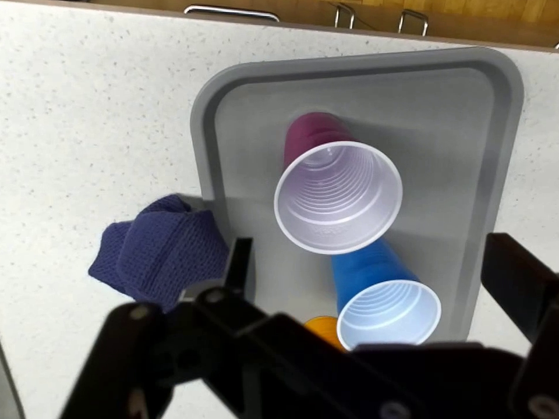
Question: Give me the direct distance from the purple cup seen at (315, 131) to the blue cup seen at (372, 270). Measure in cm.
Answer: 13.2

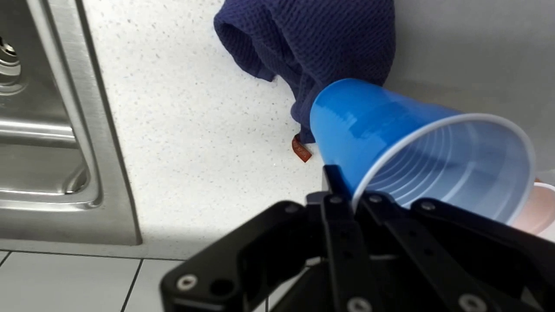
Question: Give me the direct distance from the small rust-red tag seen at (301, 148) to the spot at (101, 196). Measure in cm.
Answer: 27.8

